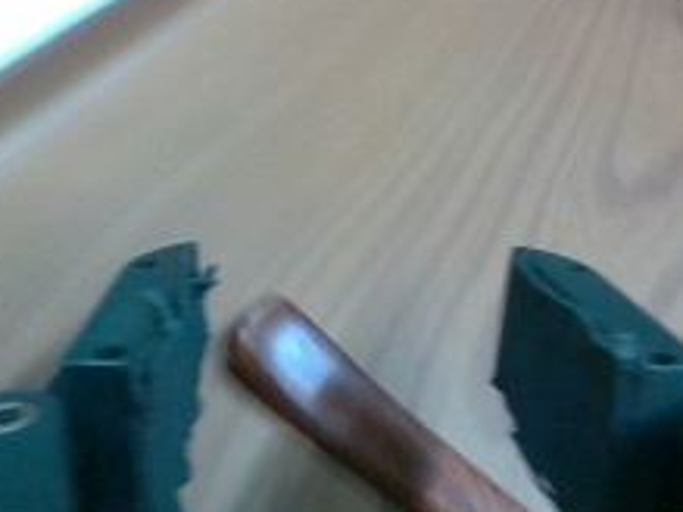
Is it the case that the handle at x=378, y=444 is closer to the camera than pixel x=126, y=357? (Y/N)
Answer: N
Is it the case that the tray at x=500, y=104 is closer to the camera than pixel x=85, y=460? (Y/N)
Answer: N
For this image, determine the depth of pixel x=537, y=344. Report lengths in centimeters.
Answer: It's roughly 9.1 centimeters from the lens.
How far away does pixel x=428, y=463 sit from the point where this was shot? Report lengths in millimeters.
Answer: It's roughly 99 millimeters from the lens.
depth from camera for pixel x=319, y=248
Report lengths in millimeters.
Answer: The depth is 143 millimeters.
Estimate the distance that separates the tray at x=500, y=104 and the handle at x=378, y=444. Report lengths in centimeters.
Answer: About 11.9 centimeters apart.
